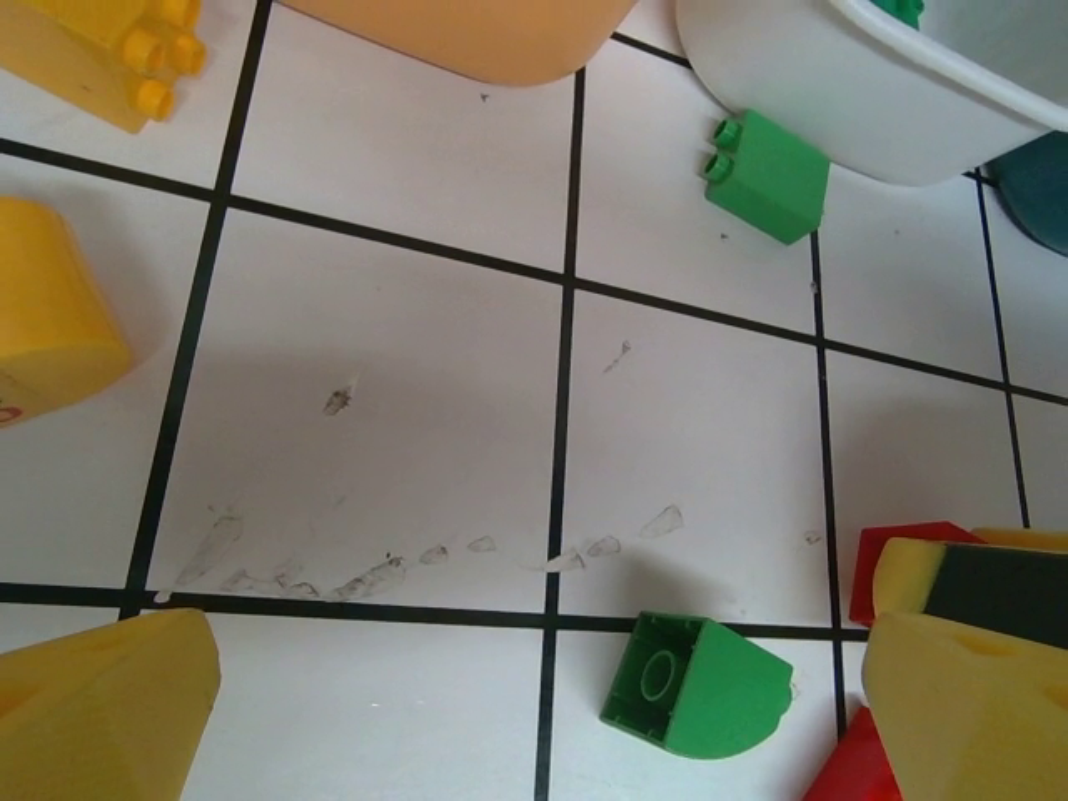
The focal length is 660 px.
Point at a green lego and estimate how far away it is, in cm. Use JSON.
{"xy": [703, 693], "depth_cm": 15.4}
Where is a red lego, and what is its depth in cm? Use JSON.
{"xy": [865, 601], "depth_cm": 21.2}
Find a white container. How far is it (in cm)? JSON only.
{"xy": [910, 107], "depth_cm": 21.7}
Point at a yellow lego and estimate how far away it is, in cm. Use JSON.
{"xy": [112, 57], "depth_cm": 14.1}
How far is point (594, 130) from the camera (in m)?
0.221
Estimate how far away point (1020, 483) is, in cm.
25.9
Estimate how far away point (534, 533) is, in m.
0.181
